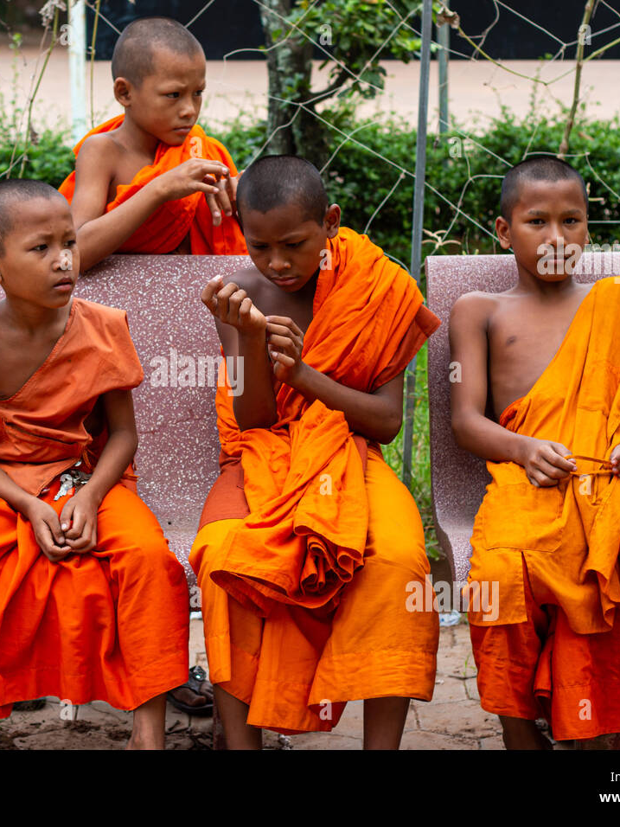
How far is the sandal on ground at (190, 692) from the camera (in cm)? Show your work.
Endpoints: (199, 665), (199, 716)
Physical size ≈ 15.3 cm
Size in the image = 716 − 665 = 51 px
Focal length ≈ 1150 px
Distance = focal length × physical size / size in the image = 1150 × 15.3 / 51 = 345.0 cm
